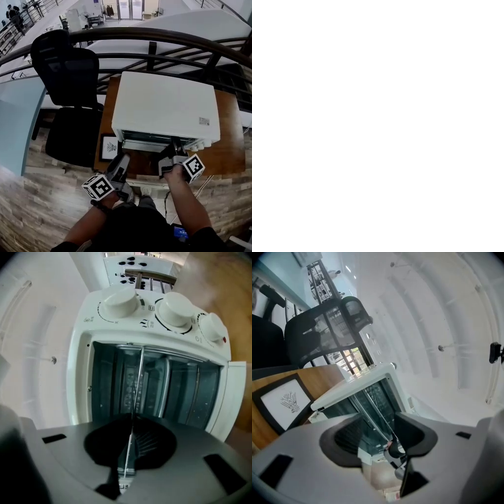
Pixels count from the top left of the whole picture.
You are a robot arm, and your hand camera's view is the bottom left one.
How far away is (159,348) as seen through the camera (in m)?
0.086

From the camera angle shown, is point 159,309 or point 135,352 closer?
point 159,309

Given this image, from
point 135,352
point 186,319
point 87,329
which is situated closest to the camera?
point 186,319

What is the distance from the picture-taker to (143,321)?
62 millimetres

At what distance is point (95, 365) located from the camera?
0.093 metres

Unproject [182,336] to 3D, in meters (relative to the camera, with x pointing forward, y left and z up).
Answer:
(0.060, -0.059, 0.044)

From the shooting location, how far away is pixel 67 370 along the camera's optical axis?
7.5 centimetres

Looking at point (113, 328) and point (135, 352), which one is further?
point (135, 352)

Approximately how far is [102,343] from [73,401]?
77mm

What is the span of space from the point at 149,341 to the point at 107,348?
58mm

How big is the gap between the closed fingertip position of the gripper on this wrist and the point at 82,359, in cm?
9.4

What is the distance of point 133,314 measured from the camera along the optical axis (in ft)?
0.203

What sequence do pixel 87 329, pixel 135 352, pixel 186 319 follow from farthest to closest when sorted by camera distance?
pixel 135 352
pixel 87 329
pixel 186 319

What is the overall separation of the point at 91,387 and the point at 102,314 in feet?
0.279

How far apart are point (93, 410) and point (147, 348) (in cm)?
12.2

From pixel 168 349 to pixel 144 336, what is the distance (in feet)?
0.107

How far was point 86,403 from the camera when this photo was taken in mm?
83

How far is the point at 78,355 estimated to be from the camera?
2.85 inches

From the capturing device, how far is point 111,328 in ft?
0.218

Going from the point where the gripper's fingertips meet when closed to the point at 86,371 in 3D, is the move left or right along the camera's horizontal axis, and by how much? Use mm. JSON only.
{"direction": "left", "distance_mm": 46}

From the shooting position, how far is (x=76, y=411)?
0.077 meters

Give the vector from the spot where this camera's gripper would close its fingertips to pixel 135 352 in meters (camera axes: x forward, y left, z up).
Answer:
(0.004, -0.013, 0.092)

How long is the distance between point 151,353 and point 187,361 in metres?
0.068

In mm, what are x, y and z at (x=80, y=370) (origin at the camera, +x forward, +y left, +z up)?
(76, 50, 8)

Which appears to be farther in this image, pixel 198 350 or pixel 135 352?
pixel 135 352

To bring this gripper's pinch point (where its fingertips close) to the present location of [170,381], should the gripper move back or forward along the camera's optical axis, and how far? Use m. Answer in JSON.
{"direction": "forward", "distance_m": 0.142}

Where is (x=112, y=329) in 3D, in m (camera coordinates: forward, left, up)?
(0.066, 0.014, 0.049)
